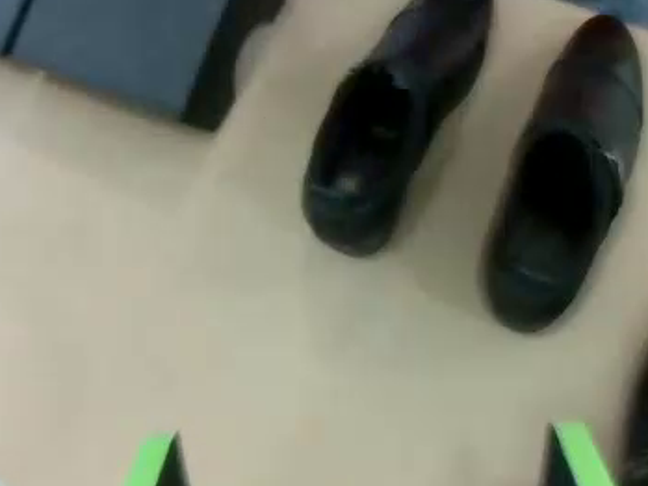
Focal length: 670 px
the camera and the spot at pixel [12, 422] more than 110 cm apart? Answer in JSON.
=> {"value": false}
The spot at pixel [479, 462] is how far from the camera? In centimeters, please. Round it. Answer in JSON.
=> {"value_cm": 46}
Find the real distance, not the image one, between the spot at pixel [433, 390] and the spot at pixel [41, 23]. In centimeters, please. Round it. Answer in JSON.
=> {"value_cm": 48}
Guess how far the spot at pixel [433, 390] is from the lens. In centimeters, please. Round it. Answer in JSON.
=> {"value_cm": 48}
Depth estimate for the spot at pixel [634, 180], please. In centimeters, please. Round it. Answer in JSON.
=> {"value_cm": 49}
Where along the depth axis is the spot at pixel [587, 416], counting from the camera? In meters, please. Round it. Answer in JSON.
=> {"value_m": 0.45}
